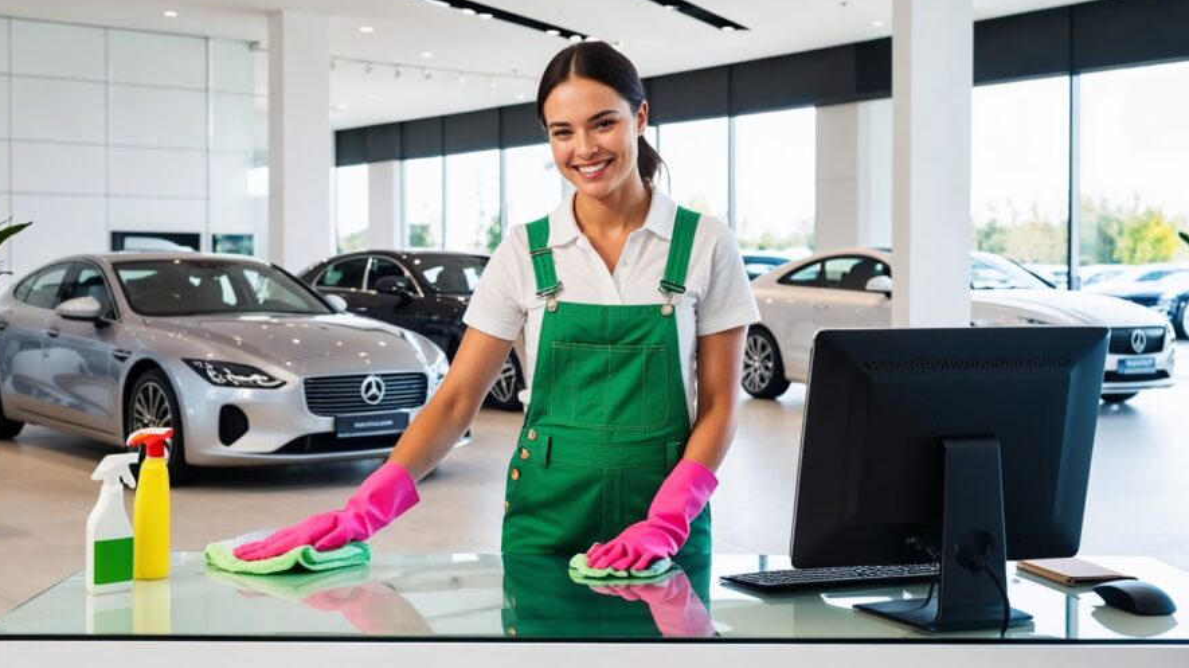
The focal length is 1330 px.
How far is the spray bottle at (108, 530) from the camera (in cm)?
192.9
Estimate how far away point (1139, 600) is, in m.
1.942
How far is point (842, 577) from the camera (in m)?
2.092
